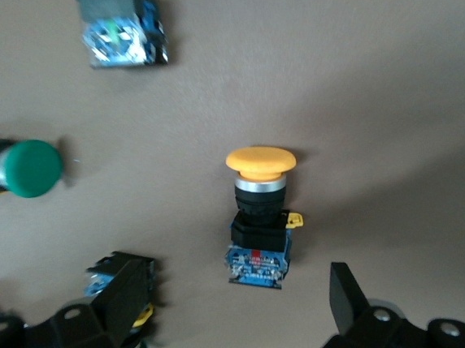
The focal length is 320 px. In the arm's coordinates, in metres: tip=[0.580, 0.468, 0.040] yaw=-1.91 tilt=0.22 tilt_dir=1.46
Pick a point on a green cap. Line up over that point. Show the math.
Green cap: pixel (33, 163)
Where the gripper would land: (249, 253)
Error right in the picture ≈ -0.143 m
Error up in the picture ≈ 0.048 m
Picture right, in the arm's axes = (cos(yaw), sin(yaw)) = (cos(-1.91), sin(-1.91)) = (-0.333, -0.943)
Picture up, in the arm's axes = (-sin(yaw), cos(yaw)) = (0.943, -0.333)
Move = error right · picture right + error up · picture up = -0.143 · (-0.333, -0.943) + 0.048 · (0.943, -0.333) = (0.093, 0.119) m
Target = tip + move = (0.580, 0.468) + (0.093, 0.119) = (0.673, 0.587) m
Length of the move = √(0.093² + 0.119²) = 0.151 m
Lined up to begin with (within 0.02 m)? 0.151 ≥ 0.02, so no
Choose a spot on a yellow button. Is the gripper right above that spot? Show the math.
Yellow button: pixel (257, 163)
Where the gripper would land: (249, 253)
Error right in the picture ≈ 0.006 m
Error up in the picture ≈ 0.053 m
Picture right, in the arm's axes = (cos(yaw), sin(yaw)) = (cos(-1.91), sin(-1.91)) = (-0.333, -0.943)
Picture up, in the arm's axes = (-sin(yaw), cos(yaw)) = (0.943, -0.333)
Move = error right · picture right + error up · picture up = 0.006 · (-0.333, -0.943) + 0.053 · (0.943, -0.333) = (0.048, -0.023) m
Target = tip + move = (0.580, 0.468) + (0.048, -0.023) = (0.628, 0.445) m
Length of the move = √(0.048² + (-0.023)²) = 0.053 m
Lined up (within 0.02 m)? 0.053 ≥ 0.02, so no
